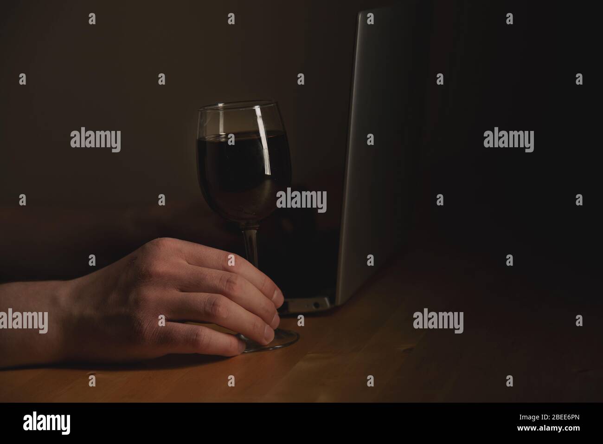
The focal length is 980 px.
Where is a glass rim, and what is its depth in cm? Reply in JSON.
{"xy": [237, 105], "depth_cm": 72.3}
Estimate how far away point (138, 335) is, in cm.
67.8
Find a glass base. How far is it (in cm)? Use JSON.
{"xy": [275, 342], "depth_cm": 72.2}
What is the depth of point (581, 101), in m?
1.042
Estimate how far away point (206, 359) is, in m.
0.700
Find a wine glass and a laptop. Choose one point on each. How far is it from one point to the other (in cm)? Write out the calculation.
Wine glass: pixel (245, 174), depth ≈ 69.5 cm
Laptop: pixel (368, 167), depth ≈ 79.6 cm
Difference across the image ≈ 9.5 cm
Depth difference = 79.6 - 69.5 = 10.1 cm
Straight-line distance = √(difference across the image² + depth difference²) = √(9.5² + 10.1²) = 13.9 cm
